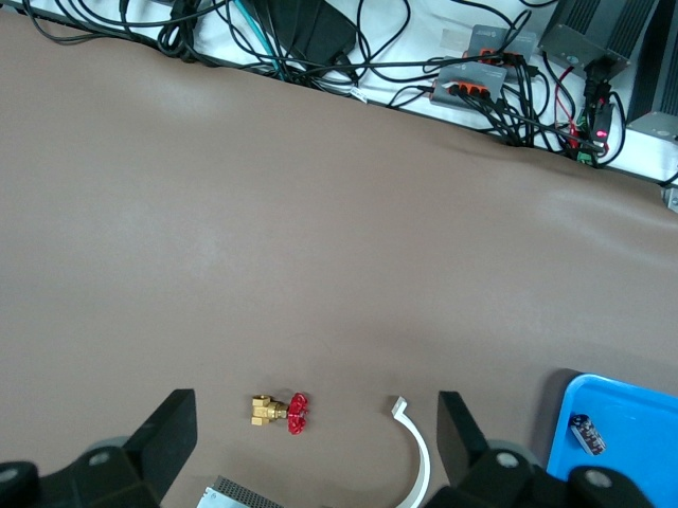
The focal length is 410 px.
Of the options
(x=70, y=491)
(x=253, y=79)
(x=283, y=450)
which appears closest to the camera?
(x=70, y=491)

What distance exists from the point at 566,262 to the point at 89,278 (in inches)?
26.85

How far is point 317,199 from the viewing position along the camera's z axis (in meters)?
0.590

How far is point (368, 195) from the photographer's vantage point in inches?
23.43

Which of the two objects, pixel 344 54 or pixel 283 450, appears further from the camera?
pixel 344 54

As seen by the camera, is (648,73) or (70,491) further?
(648,73)

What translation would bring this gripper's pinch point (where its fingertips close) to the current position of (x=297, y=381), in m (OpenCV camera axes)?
(-0.052, 0.108, 0.404)

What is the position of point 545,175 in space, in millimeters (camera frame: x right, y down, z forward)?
(305, -125, 614)

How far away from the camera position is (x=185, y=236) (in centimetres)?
57.4

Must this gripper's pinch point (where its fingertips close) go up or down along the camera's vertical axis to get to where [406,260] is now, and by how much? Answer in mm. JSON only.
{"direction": "up", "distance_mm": 59}

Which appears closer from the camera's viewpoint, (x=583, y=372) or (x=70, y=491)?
(x=70, y=491)

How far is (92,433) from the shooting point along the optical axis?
0.546m

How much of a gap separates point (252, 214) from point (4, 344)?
374 millimetres

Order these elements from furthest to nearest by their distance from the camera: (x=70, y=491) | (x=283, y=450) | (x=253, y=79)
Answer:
(x=253, y=79)
(x=283, y=450)
(x=70, y=491)

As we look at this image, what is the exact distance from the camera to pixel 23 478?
9.6cm

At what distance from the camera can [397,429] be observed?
1.874 ft

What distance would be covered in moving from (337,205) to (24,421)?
510 millimetres

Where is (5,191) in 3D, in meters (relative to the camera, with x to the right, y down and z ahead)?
(-0.465, -0.093, 0.563)

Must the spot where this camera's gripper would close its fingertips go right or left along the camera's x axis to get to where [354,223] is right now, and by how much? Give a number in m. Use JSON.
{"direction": "right", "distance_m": 0.028}

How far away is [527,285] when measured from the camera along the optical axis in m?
0.599

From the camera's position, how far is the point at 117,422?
549 millimetres

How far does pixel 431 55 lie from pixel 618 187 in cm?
34.9

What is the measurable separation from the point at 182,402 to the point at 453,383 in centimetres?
50.8

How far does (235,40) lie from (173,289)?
14.73 inches

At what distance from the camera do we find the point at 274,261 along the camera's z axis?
57.9 centimetres

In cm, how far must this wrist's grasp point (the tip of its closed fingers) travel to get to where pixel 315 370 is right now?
41.8

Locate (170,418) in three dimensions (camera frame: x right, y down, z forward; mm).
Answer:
(-54, 50, 128)
